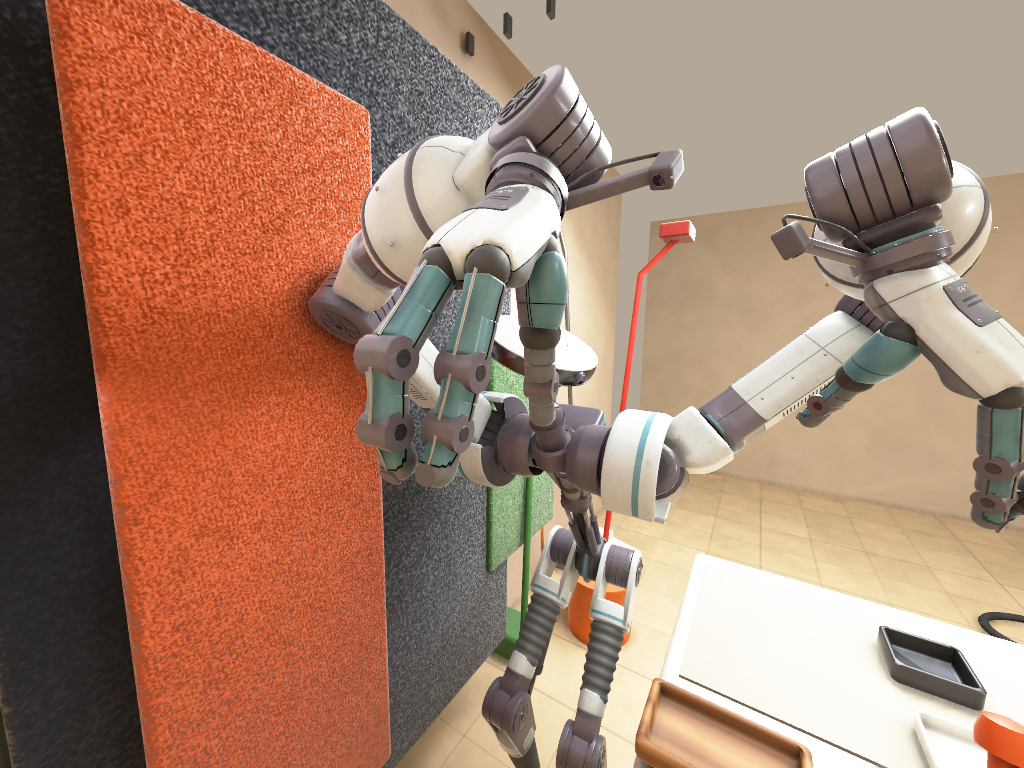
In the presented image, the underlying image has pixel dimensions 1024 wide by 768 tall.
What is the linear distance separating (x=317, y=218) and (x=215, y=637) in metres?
0.665

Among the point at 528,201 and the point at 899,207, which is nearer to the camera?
the point at 528,201

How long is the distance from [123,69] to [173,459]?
466mm

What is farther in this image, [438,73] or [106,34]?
[438,73]

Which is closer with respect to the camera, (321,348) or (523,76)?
(321,348)

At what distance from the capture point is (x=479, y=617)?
4.439ft

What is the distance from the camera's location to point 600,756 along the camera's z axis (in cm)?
86.9

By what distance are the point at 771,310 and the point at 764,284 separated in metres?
0.251

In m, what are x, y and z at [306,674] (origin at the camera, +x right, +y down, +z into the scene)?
(-0.372, 0.526, 0.705)

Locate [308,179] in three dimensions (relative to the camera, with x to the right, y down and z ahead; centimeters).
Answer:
(-33.1, -33.3, 63.3)

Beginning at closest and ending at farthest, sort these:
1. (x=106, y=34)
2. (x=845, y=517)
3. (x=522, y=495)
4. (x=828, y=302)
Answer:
(x=106, y=34) → (x=522, y=495) → (x=845, y=517) → (x=828, y=302)

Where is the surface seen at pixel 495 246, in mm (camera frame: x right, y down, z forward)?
(-9, -73, 205)

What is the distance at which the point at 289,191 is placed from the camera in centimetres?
61.0

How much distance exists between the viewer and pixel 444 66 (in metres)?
0.998

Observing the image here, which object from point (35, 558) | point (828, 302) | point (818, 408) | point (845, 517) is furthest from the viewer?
point (828, 302)

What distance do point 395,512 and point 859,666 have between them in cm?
96.1

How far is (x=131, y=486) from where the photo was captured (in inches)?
18.99

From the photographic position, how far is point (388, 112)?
868mm

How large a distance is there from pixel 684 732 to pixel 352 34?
133.8cm

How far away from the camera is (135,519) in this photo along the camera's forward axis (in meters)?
0.488

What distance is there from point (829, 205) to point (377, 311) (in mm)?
574

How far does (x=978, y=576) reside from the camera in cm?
237.2

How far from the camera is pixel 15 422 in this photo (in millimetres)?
465
